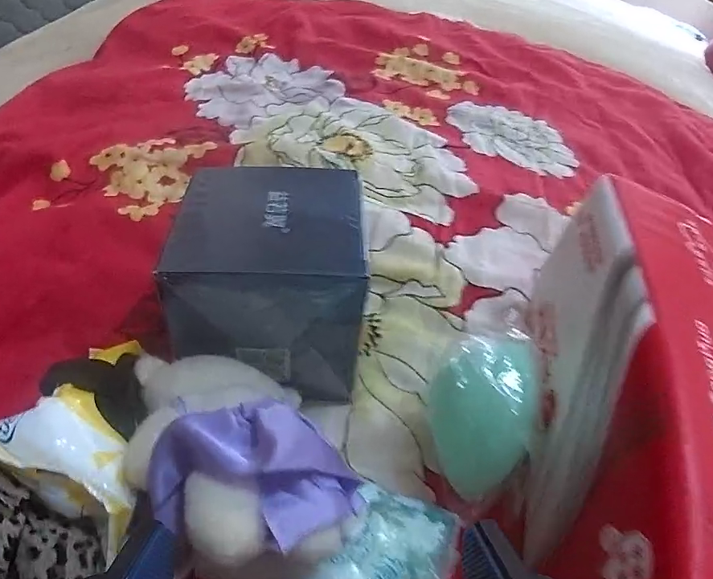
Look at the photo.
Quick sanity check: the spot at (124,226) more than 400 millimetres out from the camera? No.
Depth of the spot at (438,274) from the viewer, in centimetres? It's 25.0 centimetres away.
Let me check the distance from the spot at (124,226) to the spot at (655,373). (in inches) Roughly 10.2 inches in a straight line.
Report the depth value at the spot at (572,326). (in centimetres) About 17.4 centimetres.
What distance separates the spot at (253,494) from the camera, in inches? 4.4 inches, roughly.
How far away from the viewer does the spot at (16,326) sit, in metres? Somewhere near 0.204 metres.
